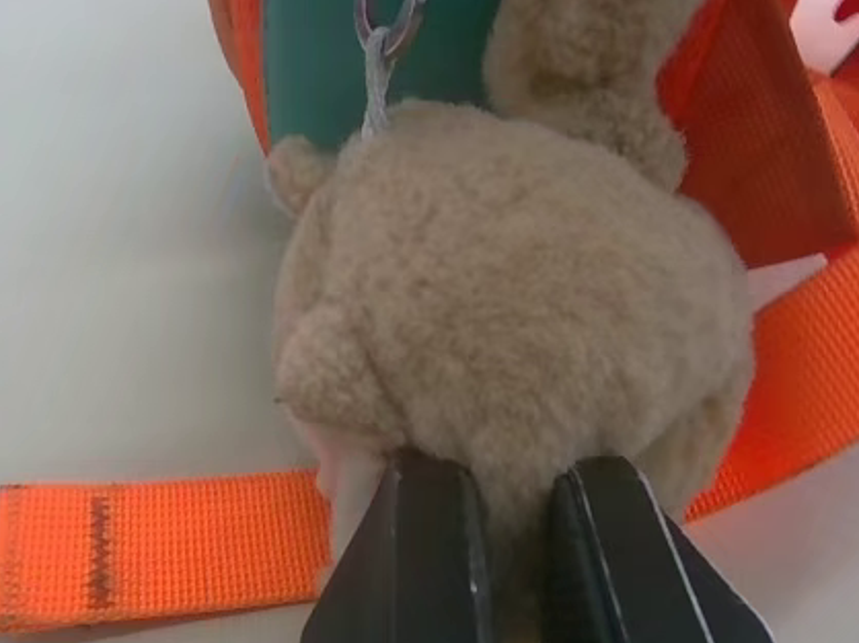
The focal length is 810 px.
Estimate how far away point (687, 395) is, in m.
0.089
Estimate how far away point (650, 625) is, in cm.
6.3
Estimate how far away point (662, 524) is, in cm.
7.2
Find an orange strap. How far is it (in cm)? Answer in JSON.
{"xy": [155, 551], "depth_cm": 13.3}
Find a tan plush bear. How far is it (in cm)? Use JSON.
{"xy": [506, 286], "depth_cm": 8.4}
